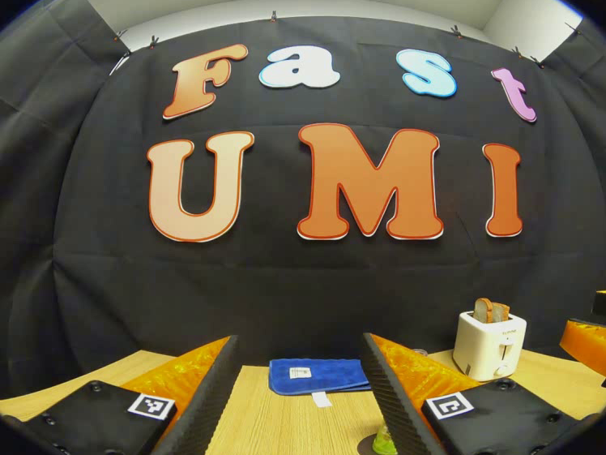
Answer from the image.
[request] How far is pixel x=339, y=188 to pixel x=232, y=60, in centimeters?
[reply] about 57.8 centimeters
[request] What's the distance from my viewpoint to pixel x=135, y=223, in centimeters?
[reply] about 58.9 centimeters
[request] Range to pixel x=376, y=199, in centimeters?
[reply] about 57.7 centimeters
